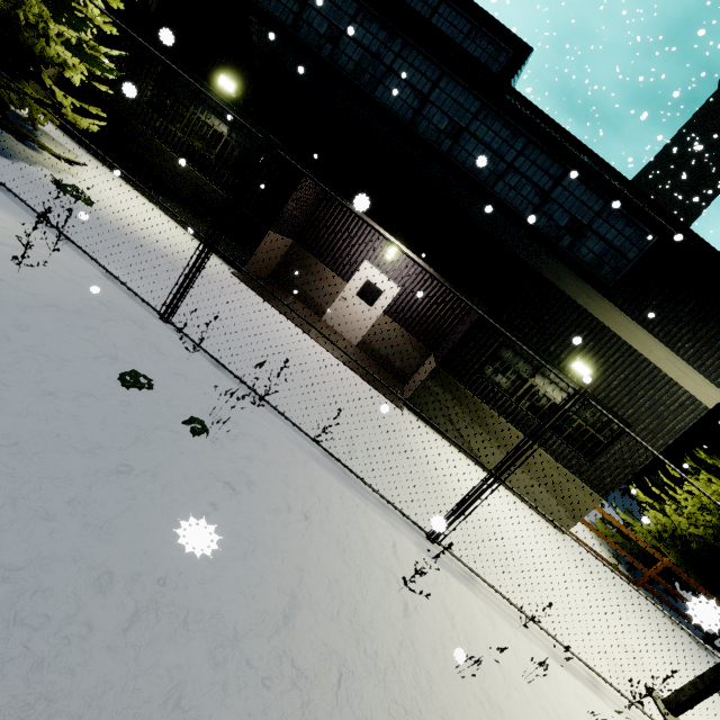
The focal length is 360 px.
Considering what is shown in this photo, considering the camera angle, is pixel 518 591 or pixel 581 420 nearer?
pixel 518 591

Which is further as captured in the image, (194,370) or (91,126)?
(91,126)

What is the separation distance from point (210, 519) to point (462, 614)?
11.3ft

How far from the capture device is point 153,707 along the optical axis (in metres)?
2.07

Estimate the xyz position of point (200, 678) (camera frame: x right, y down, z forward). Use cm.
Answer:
(-103, 206, 232)

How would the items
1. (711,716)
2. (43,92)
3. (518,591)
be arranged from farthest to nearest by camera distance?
(43,92), (711,716), (518,591)

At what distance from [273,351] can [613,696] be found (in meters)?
7.85

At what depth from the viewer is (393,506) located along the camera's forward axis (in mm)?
5465

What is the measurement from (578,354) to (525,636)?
6.83 meters

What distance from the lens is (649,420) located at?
946cm

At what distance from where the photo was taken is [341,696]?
9.20 ft

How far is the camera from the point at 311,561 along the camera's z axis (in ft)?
12.0

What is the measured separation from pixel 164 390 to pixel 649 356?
10.9 m

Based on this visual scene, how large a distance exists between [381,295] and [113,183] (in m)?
8.10

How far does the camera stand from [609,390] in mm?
9484

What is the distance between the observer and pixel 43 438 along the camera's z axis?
9.55ft

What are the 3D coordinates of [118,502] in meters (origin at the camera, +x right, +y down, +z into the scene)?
(-1.94, 1.15, 2.90)

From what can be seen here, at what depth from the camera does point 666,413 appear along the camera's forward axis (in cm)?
937

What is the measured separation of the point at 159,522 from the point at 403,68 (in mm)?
10867

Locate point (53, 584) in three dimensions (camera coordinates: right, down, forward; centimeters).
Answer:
(-189, 138, 222)

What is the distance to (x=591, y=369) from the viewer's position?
9328 millimetres

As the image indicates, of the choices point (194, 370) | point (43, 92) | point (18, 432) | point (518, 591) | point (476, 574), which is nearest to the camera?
point (18, 432)

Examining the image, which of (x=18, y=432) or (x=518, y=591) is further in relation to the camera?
(x=518, y=591)
